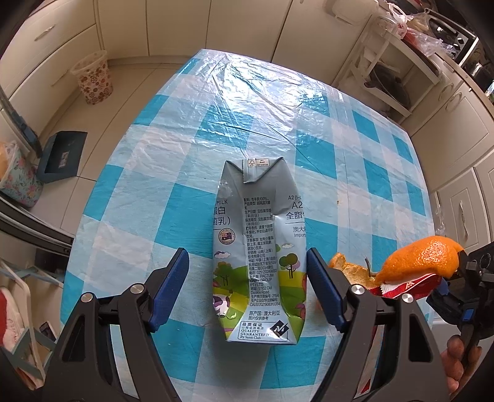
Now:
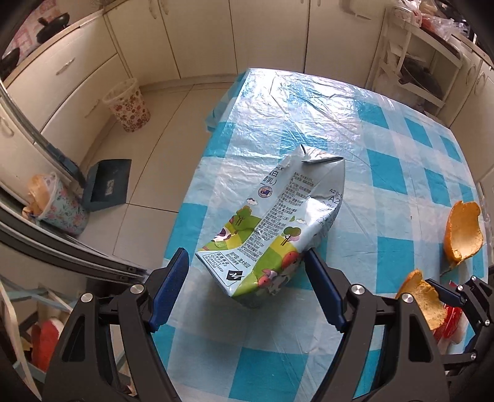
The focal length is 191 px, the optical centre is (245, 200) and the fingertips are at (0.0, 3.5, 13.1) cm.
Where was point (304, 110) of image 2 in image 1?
[239, 90]
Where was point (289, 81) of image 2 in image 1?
[235, 63]
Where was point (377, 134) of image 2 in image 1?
[314, 119]
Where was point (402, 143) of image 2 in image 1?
[343, 132]
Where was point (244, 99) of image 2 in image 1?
[184, 75]
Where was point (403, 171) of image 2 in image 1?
[337, 157]
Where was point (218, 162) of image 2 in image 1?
[143, 130]
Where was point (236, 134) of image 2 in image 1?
[165, 106]
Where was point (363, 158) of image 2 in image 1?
[290, 138]
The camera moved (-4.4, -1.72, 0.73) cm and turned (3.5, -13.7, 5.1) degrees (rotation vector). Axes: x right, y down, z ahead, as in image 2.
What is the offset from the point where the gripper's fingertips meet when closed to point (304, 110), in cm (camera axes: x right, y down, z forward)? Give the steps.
Match in image 1: (239, 90)
Lens distortion: too large to triangulate
Depth by eye: about 22.5 cm
Right of the camera: about 7.9 cm
Down from the camera: about -11.9 cm
From the fingertips = (right, down, depth) - fingertips = (7.9, -11.9, 22.5) - (0.0, 3.5, 13.1) = (7.9, -15.4, 9.4) cm
Is that point where the fingertips would close? no
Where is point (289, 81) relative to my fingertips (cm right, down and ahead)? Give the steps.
Match in image 1: (235, 63)
Lens distortion: too large to triangulate
Depth by eye: about 25.8 cm
Right of the camera: about 7.1 cm
Down from the camera: about -19.2 cm
From the fingertips = (right, down, depth) - fingertips = (7.1, -19.2, 25.8) - (0.0, 3.5, 13.1) = (7.1, -22.7, 12.7) cm
Is that point where the fingertips would close? no
